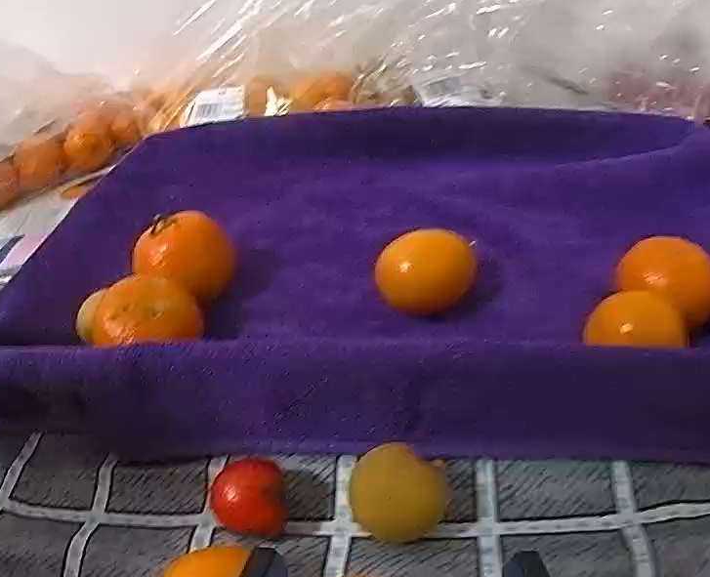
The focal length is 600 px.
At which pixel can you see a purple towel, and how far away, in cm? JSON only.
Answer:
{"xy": [384, 394], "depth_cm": 17.1}

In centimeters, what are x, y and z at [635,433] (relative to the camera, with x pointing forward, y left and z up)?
(16.2, -8.4, -4.1)

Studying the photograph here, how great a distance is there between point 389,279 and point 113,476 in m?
0.122

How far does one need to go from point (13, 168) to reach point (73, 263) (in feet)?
0.743

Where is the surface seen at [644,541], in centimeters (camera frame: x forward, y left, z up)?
(14.3, -8.1, -6.8)

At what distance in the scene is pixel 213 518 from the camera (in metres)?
0.172

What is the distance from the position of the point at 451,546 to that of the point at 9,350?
0.168 m

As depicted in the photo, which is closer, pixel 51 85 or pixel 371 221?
pixel 371 221

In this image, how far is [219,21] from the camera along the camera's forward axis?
0.405 metres

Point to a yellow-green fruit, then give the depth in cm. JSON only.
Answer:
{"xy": [398, 494], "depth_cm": 15.1}

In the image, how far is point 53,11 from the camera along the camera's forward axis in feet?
1.516

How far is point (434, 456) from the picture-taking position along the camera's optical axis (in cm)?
17.8

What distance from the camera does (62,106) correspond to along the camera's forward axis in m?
0.409

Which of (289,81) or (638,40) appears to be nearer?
(638,40)

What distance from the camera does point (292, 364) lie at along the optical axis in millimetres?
173

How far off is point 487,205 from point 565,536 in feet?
0.595

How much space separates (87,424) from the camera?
0.192m

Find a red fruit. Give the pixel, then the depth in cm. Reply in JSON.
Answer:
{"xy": [249, 497], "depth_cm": 15.7}

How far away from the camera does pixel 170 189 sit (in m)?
0.332

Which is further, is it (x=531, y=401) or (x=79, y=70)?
(x=79, y=70)
